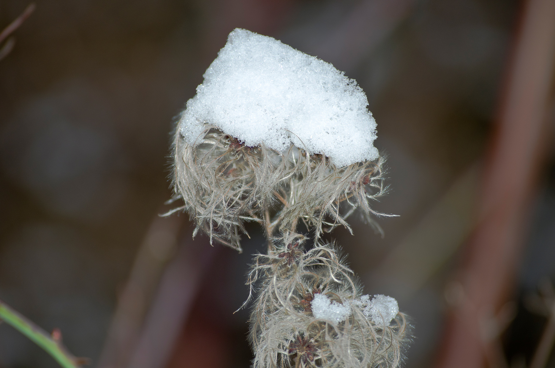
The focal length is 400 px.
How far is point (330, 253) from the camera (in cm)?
10.3
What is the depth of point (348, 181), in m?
0.100
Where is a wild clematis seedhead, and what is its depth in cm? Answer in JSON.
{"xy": [275, 143], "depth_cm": 9.6}
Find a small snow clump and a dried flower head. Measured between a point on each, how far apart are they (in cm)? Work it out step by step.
Small snow clump: at (281, 102), depth ≈ 9.6 cm
Dried flower head: at (267, 186), depth ≈ 10.2 cm
Gap in the image plane ≈ 2.1 cm
Depth gap = 10.2 - 9.6 = 0.6 cm
Total distance = sqrt(gap in the image plane^2 + depth gap^2) = sqrt(2.1^2 + 0.6^2) = 2.2 cm
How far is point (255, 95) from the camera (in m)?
0.096
